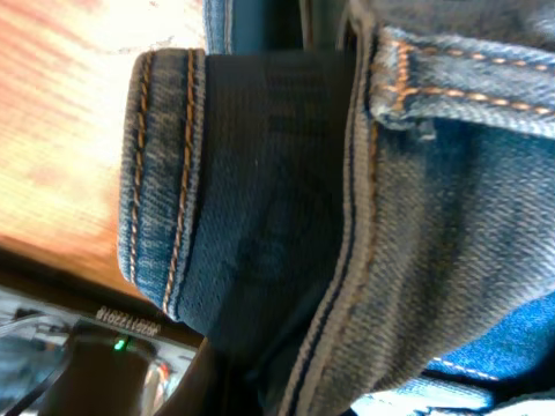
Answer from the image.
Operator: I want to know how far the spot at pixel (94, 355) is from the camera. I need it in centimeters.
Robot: 24.0
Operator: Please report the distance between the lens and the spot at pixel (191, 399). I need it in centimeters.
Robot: 5.8
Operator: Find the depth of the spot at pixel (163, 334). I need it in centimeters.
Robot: 27.4
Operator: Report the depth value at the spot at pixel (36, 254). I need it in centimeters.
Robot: 24.3
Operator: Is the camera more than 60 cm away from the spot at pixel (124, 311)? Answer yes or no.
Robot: No.
